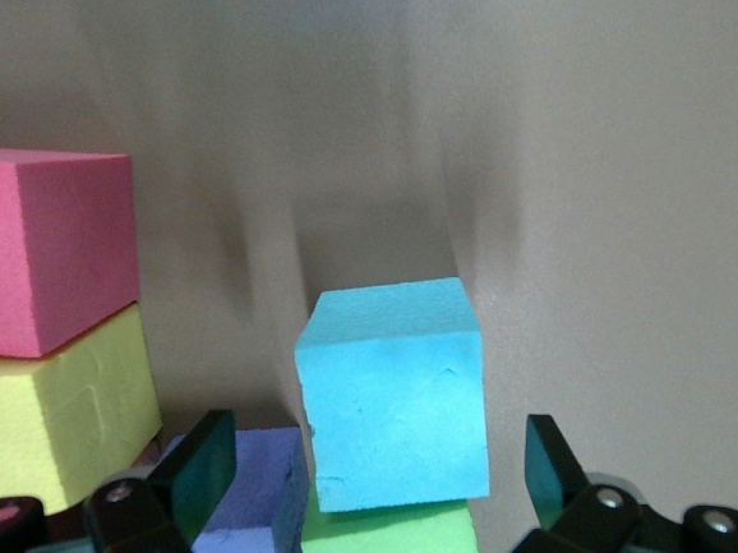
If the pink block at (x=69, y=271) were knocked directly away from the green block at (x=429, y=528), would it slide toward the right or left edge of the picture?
Left.
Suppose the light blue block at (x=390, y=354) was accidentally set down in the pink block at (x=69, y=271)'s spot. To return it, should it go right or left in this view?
Right.
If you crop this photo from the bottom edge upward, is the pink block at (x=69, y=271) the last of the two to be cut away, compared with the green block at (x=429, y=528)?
Yes.
